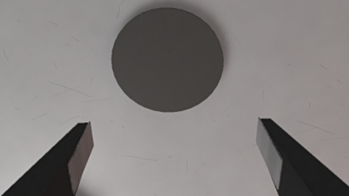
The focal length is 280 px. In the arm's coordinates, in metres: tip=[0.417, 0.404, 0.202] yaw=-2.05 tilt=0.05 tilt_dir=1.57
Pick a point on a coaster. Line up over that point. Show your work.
Coaster: at (167, 59)
Spot straight below the gripper: (178, 58)
Gap right in the image ≈ -0.009 m
Gap up in the image ≈ -0.001 m
Image right, in the arm's axes = (cos(yaw), sin(yaw)) = (cos(-2.05), sin(-2.05)) = (-0.461, -0.887)
Image up, in the arm's axes = (-sin(yaw), cos(yaw)) = (0.887, -0.461)
Move = gap right × image right + gap up × image up = -0.009 × (-0.461, -0.887) + (-0.001) × (0.887, -0.461) = (0.003, 0.008) m
Target = tip + move = (0.417, 0.404) + (0.003, 0.008) = (0.420, 0.412) m
Distance to move = √(0.003² + 0.008²) = 0.009 m
Lined up before moving (within 0.02 m)? 0.009 < 0.02, so yes
